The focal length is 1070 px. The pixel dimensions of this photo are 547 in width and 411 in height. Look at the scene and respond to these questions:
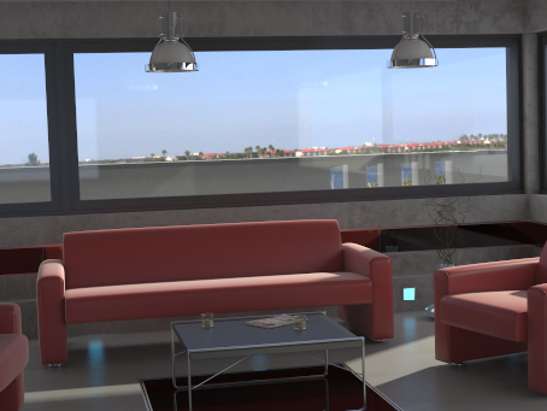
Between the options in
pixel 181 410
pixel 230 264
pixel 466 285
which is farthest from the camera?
pixel 230 264

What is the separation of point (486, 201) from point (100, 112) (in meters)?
3.59

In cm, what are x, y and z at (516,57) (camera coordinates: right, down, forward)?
(227, -139, 992)

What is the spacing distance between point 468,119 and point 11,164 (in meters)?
4.14

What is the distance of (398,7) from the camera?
9.57 metres

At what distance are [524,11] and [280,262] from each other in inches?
134

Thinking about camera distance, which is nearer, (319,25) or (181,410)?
(181,410)

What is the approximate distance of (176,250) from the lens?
27.8 feet

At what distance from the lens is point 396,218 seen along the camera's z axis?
969cm

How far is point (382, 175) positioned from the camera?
32.1ft

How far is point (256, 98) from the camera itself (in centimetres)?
953

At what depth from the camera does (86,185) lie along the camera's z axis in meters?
9.29

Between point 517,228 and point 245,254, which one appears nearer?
point 245,254

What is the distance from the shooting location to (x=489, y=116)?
32.7 feet

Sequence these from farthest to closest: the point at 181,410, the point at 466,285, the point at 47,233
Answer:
the point at 47,233, the point at 466,285, the point at 181,410

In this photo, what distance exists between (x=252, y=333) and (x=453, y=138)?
4.15 metres

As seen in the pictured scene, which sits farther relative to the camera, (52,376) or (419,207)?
(419,207)

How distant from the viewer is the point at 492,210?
32.4ft

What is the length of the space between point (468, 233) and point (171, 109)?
9.65 ft

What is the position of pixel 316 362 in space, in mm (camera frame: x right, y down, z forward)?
(302, 1102, 7512)

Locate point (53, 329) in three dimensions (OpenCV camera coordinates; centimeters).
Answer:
(-154, 87, 756)

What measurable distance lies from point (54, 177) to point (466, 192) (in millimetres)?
3739

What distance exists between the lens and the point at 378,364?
736cm
